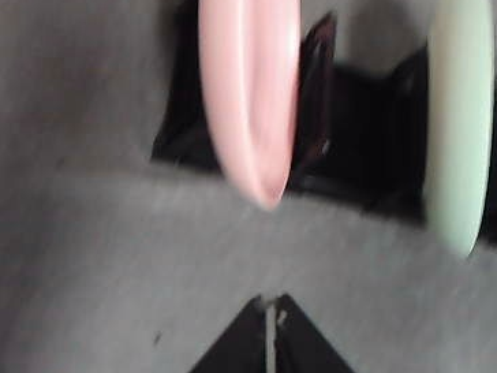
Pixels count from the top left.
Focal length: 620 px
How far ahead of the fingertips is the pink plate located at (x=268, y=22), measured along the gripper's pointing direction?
Something like 0.301 m.
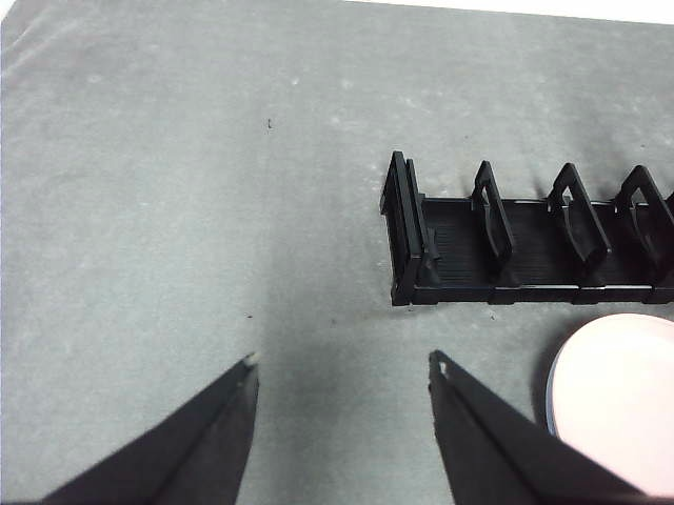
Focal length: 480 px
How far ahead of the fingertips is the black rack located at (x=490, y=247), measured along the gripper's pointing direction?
Something like 0.308 m.
